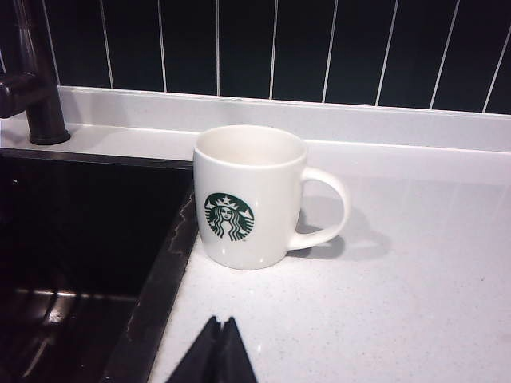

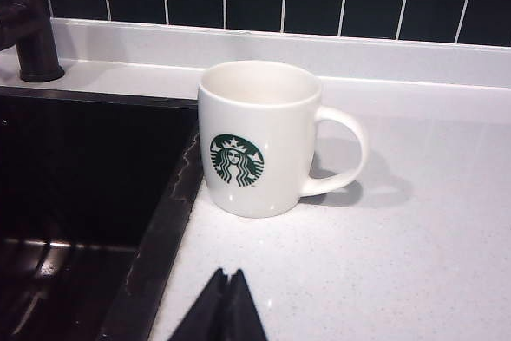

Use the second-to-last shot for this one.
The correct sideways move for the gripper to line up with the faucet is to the left.
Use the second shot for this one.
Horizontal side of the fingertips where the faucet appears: left
